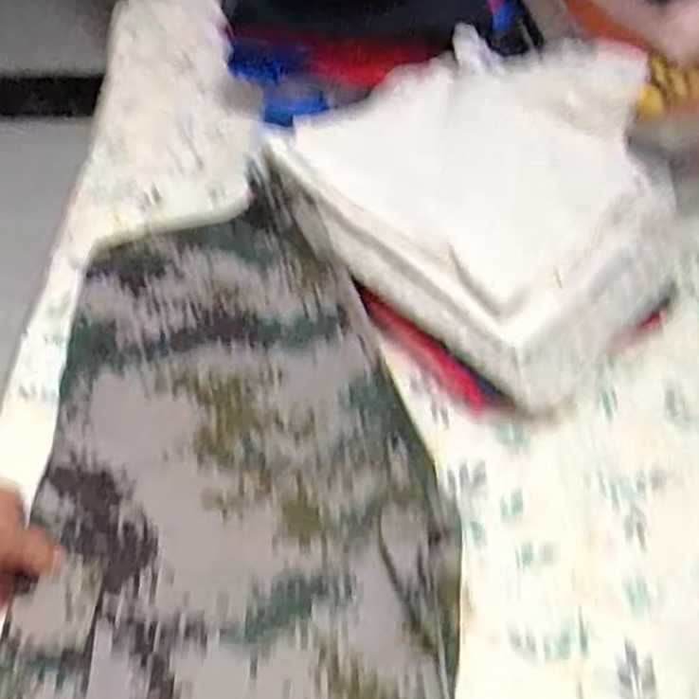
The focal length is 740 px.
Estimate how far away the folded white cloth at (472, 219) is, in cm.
72.9
